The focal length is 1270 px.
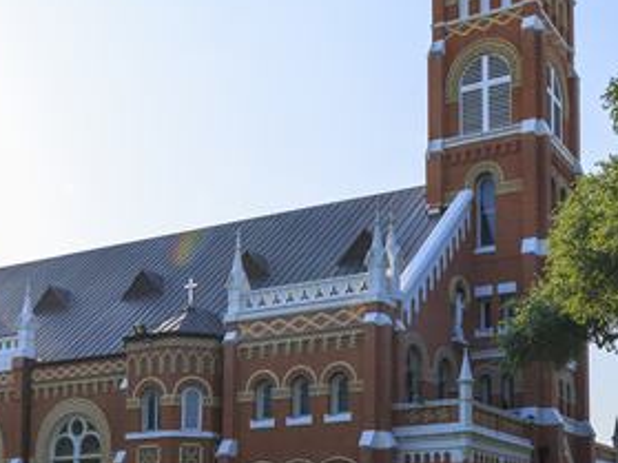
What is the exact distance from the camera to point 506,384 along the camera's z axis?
40.4 meters

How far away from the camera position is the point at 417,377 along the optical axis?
3766 cm

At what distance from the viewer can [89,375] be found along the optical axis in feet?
137

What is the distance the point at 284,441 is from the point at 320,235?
29.4ft

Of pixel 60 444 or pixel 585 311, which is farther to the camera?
pixel 60 444

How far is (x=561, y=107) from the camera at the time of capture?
44.7 m

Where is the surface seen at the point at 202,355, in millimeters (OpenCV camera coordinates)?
(-3175, 3706, 38769)

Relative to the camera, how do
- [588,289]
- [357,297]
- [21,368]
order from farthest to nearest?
[21,368] > [357,297] > [588,289]

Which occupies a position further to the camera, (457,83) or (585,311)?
(457,83)

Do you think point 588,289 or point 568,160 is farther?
point 568,160

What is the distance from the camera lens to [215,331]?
39.6 metres

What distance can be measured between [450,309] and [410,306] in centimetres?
289

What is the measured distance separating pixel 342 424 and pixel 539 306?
23.5ft

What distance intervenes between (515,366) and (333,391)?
5.60 metres

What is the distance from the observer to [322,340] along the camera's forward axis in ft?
120

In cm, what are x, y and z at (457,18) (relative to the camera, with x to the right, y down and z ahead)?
(527, -754, 4439)

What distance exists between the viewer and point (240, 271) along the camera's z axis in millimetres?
38589

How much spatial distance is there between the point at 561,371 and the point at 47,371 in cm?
1697

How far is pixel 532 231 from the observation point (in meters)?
40.4

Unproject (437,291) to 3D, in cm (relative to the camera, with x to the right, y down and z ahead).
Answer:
(396, 182, 3900)

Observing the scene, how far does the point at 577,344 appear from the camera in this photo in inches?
1285

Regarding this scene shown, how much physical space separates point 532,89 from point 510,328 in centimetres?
1096

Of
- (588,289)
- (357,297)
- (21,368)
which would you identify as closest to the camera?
(588,289)
